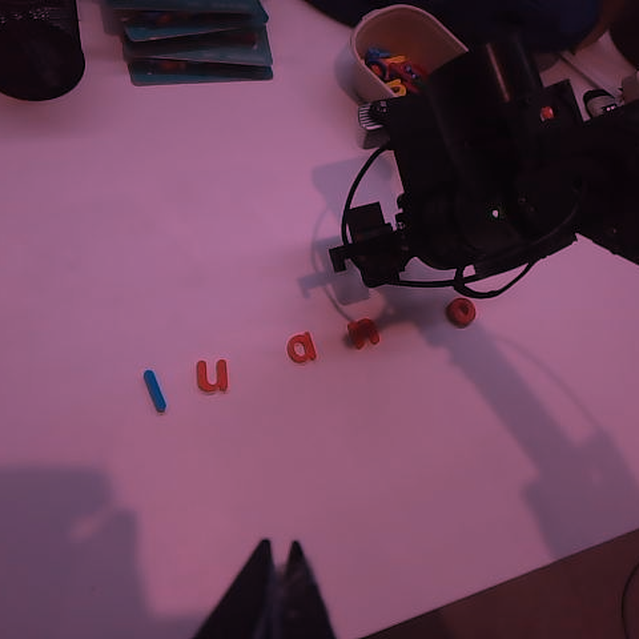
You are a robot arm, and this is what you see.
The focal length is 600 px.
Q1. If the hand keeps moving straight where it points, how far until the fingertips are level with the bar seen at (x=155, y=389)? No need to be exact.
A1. 0.29 metres

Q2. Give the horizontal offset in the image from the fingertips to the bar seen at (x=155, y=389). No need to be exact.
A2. Left by 0.12 metres

